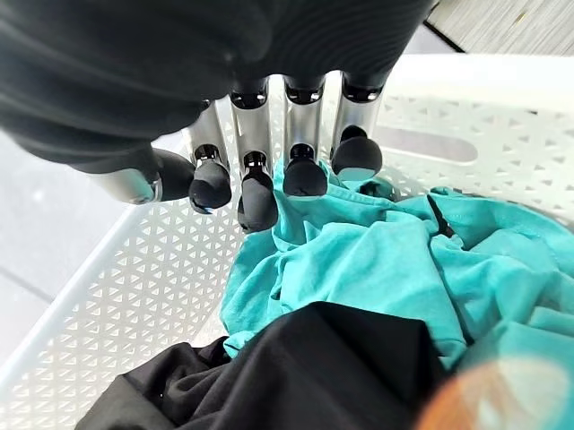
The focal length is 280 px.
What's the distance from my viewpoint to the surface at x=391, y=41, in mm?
70
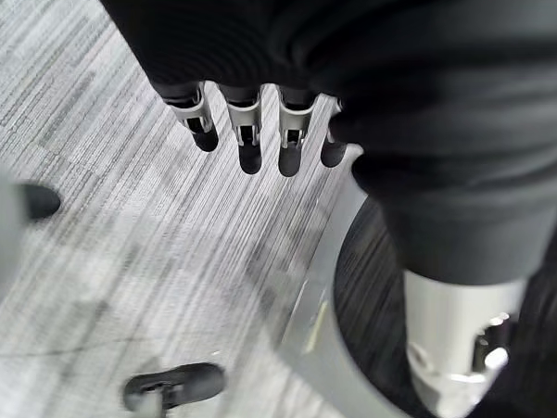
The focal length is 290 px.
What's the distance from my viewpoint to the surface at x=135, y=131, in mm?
565
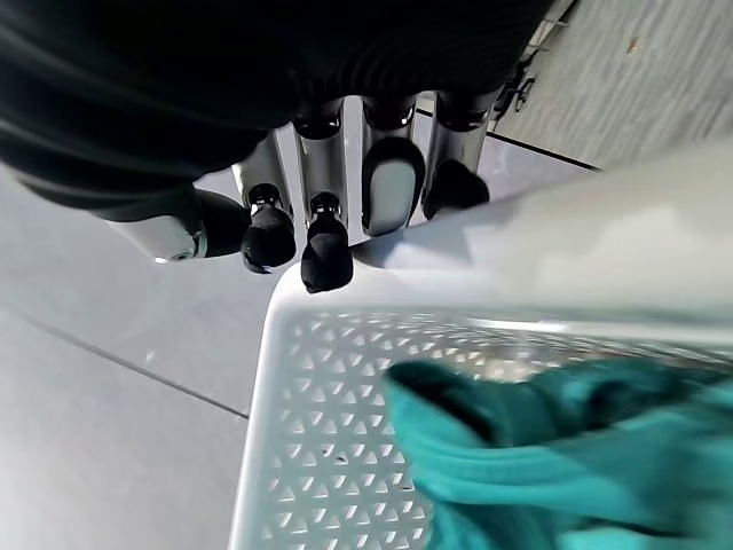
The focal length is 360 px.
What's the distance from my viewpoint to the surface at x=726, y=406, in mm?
105
